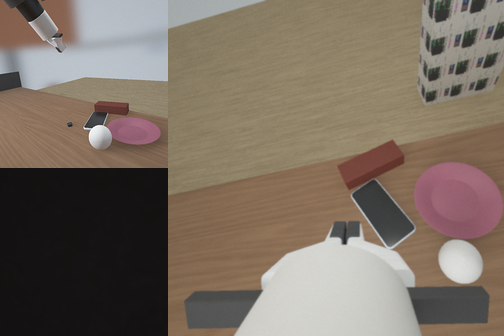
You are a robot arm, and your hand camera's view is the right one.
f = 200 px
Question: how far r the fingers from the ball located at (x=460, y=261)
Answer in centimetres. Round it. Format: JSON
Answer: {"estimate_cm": 26}

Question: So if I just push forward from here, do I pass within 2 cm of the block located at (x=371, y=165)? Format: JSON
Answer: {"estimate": false}

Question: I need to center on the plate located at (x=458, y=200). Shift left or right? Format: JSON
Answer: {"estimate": "right"}

